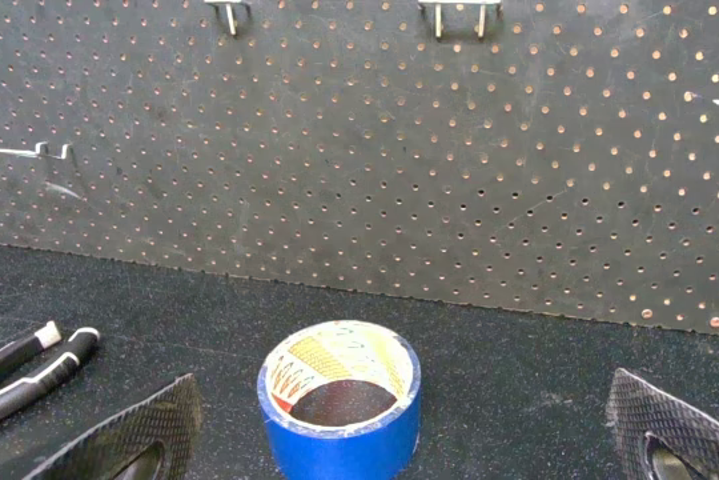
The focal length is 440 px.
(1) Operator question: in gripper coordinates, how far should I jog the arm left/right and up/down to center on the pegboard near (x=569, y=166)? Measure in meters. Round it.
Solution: 0.11 right, 0.03 down
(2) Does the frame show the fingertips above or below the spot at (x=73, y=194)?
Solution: below
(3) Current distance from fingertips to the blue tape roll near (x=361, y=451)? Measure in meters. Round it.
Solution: 0.15
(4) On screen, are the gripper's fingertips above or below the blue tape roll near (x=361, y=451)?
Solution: above
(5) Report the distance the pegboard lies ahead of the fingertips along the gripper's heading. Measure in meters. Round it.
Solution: 0.24
